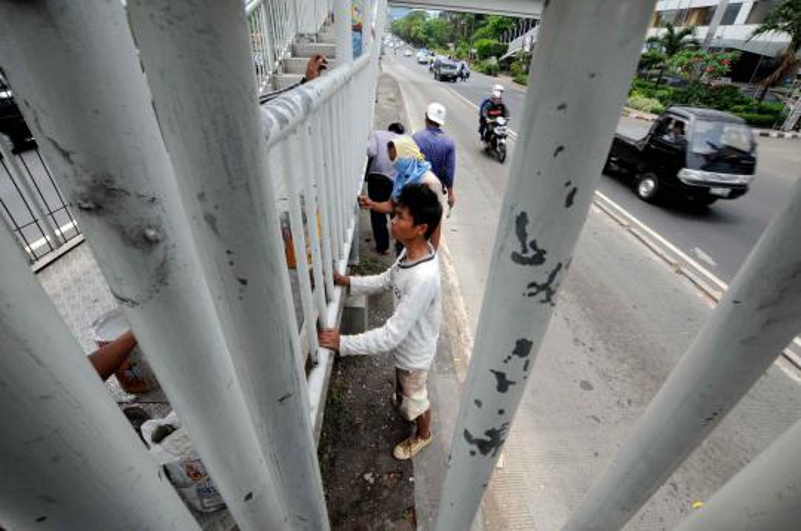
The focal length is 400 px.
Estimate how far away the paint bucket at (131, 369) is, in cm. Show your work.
Edges: (103, 314), (143, 396)
Actual size ≈ 39.2 cm
Size in pixels = sqrt((143 - 103)^2 + (396 - 314)^2) = 91 px
Depth = focal length * actual size / size in pixels = 400 * 39.2 / 91 = 172.3 cm
